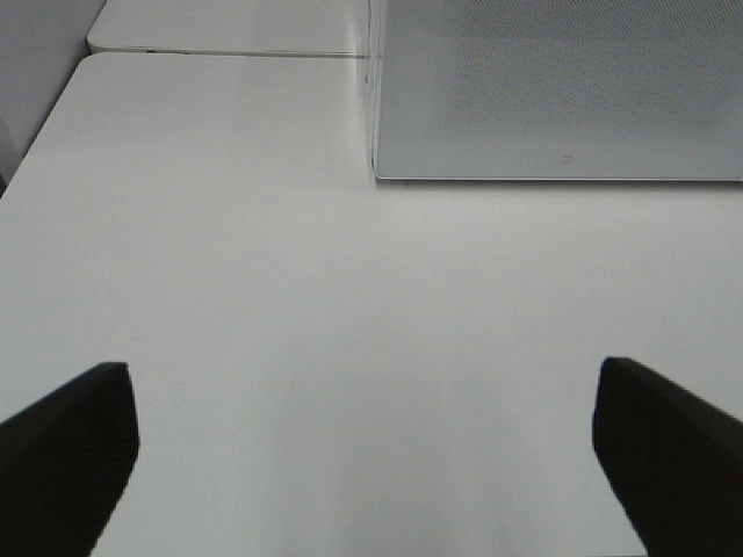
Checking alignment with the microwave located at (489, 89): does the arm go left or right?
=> right
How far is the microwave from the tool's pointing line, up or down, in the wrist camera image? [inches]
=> 1.3 inches up
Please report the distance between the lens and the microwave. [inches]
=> approx. 17.1 inches
